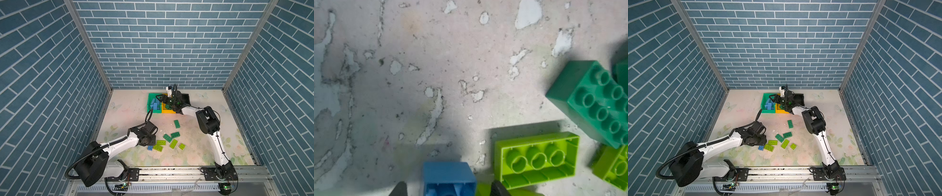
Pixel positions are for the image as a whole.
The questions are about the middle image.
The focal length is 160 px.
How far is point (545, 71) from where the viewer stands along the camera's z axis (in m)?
0.129

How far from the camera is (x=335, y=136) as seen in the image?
0.289 feet

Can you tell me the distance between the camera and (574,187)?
0.165 meters

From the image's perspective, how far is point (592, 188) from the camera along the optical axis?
0.173 meters

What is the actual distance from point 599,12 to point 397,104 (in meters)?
0.159

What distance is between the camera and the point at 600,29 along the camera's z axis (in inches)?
5.45

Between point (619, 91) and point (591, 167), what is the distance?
77 millimetres

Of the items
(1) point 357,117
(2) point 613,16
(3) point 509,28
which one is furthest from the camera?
(2) point 613,16

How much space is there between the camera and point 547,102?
135 millimetres

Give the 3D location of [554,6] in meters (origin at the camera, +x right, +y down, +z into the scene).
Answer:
(0.057, -0.060, 0.121)

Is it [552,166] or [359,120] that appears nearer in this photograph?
[359,120]

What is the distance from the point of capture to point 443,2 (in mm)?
96

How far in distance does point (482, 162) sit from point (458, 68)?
0.228 ft

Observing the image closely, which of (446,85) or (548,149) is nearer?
(446,85)

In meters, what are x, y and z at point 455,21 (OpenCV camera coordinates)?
(-0.010, -0.045, 0.100)

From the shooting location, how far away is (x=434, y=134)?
109mm

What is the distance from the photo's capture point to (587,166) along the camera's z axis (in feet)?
0.540

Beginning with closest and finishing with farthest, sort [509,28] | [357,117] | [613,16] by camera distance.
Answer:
[357,117], [509,28], [613,16]

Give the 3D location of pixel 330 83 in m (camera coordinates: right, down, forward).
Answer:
(-0.082, -0.008, 0.082)

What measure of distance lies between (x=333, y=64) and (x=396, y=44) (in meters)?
0.037

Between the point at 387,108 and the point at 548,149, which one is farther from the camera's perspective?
the point at 548,149

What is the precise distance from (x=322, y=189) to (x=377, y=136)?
0.048m

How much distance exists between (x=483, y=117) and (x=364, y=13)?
9.8cm
